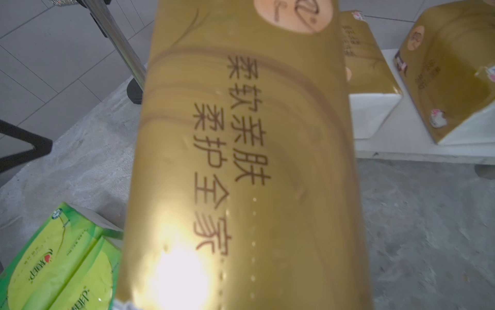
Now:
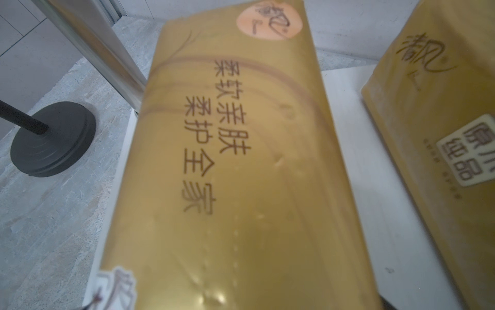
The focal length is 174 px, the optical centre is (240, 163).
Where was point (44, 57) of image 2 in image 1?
[144, 45]
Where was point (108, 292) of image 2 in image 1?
moved
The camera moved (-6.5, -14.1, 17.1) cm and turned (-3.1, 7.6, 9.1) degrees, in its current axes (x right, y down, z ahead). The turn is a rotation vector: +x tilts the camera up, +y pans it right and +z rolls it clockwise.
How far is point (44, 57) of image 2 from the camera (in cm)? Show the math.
In image 1: (144, 45)
Lens distortion: small, but non-square pixels can throw off triangulation
Estimated depth ≈ 34.0 cm
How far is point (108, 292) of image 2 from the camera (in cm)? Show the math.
In image 1: it moved, so can't triangulate
Estimated depth ≈ 4.5 cm
